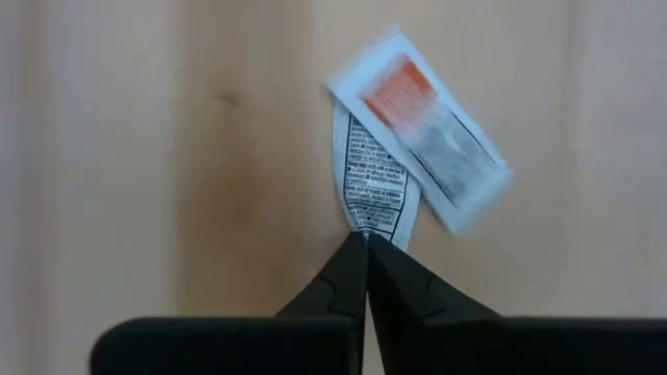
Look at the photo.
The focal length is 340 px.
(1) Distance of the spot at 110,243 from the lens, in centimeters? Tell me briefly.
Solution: Roughly 9.8 cm.
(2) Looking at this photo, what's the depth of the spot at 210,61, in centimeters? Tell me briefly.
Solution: 9.9 cm from the camera.
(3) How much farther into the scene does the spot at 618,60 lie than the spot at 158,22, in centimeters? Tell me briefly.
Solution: About 2.3 cm.
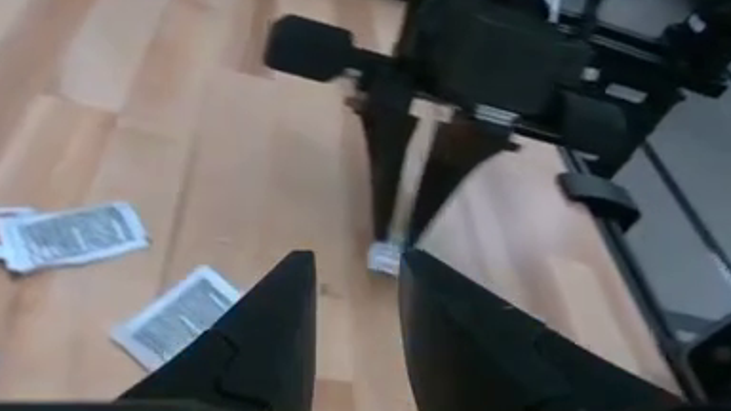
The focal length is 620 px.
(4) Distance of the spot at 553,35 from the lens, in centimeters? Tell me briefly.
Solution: Roughly 26.2 cm.
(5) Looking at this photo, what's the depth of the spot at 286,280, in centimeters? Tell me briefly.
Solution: 9.1 cm from the camera.
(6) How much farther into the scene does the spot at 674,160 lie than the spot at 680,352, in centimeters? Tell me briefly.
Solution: About 207.2 cm.
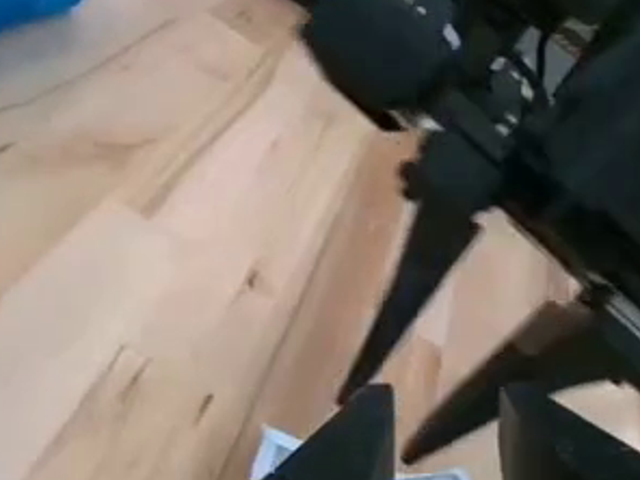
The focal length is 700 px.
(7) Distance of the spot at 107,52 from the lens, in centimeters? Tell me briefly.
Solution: Roughly 40.2 cm.
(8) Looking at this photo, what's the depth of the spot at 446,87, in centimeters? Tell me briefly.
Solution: 19.7 cm from the camera.
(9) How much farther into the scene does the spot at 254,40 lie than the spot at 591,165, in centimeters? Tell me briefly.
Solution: About 35.7 cm.
